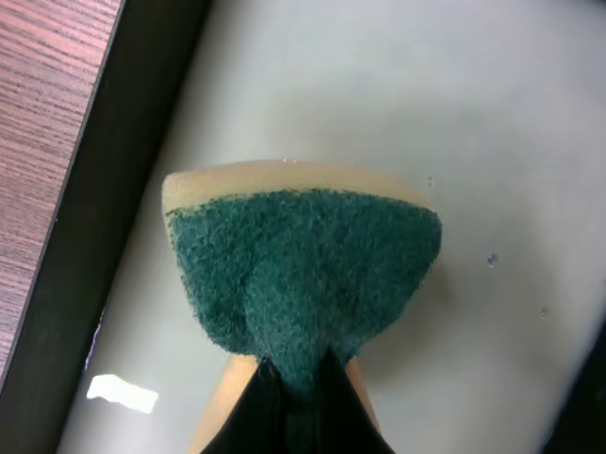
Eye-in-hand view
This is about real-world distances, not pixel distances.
The spot at pixel x=92, y=19 is how far from the spot at pixel x=453, y=172? Use a full sentence.
Answer:
The Euclidean distance from the spot at pixel x=453, y=172 to the spot at pixel x=92, y=19 measures 13.4 cm.
The spot at pixel x=102, y=186 is how far from the camera? Use a full sentence.
Answer:
Looking through the camera, the spot at pixel x=102, y=186 is about 11.4 cm away.
What's the z-distance of the spot at pixel x=219, y=19 from the camera? Use a full sentence.
Answer:
From the lens, the spot at pixel x=219, y=19 is about 13.5 cm away.
Q: distance between the spot at pixel x=256, y=397 and the spot at pixel x=219, y=19? Use a full sentence.
Answer:
The real-world distance between the spot at pixel x=256, y=397 and the spot at pixel x=219, y=19 is approximately 11.9 cm.
Can you tell how far the spot at pixel x=256, y=397 is from the camera? Use a full sentence.
Answer:
From the viewpoint of this photo, the spot at pixel x=256, y=397 is 7.1 cm away.
What's the distance to the spot at pixel x=92, y=19 from the camera position? Use a full sentence.
Answer:
The distance from the camera to the spot at pixel x=92, y=19 is 13.7 cm.
